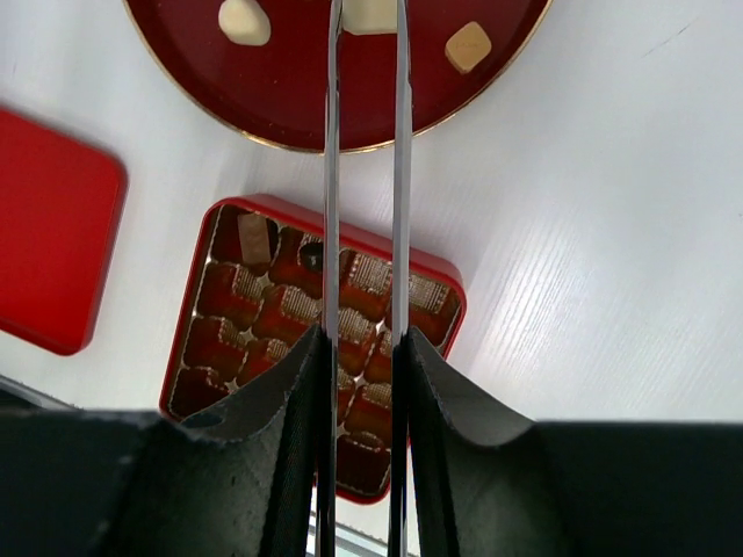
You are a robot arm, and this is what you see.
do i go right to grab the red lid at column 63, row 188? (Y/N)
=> N
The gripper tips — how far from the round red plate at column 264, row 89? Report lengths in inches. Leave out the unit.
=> 9.7
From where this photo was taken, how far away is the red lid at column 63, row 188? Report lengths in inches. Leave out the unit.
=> 14.4
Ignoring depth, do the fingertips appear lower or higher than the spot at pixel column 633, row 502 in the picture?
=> higher
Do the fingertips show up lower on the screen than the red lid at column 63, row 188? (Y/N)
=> Y
